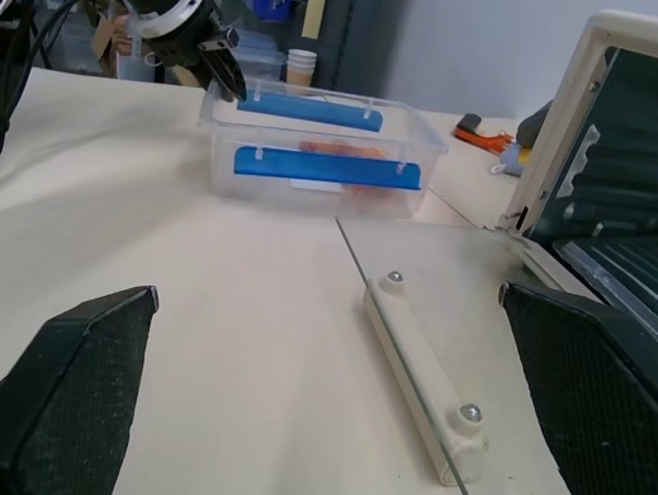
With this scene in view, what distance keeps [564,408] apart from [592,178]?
13.66 inches

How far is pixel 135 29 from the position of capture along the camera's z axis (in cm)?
38.0

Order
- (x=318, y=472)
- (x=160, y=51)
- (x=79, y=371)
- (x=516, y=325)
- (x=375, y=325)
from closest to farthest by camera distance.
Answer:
(x=79, y=371), (x=516, y=325), (x=318, y=472), (x=375, y=325), (x=160, y=51)

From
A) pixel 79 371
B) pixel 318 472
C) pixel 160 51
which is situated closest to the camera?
pixel 79 371

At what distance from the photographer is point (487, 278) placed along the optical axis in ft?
1.25

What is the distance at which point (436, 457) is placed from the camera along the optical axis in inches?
8.65

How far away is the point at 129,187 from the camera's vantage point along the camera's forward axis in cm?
40.5

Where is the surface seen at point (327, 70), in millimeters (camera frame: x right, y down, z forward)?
(-3, -395, 1124)

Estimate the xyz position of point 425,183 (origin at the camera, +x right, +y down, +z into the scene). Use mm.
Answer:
(82, -55, 431)

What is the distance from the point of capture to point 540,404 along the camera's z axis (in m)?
0.09

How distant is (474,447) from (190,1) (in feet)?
1.17

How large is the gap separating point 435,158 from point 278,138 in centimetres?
13.4

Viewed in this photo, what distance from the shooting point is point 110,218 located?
357 mm

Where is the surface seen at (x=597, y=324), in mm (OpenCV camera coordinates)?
(40, 11, 74)

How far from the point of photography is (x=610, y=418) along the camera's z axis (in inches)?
2.74

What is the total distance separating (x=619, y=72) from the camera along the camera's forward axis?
1.103ft

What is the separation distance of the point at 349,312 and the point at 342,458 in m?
0.11

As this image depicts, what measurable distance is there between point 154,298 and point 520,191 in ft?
1.13

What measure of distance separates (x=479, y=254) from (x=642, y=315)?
0.13 metres

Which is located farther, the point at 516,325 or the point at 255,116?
the point at 255,116

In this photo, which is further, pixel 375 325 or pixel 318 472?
pixel 375 325

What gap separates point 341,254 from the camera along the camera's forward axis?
37.4cm

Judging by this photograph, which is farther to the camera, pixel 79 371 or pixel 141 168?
pixel 141 168
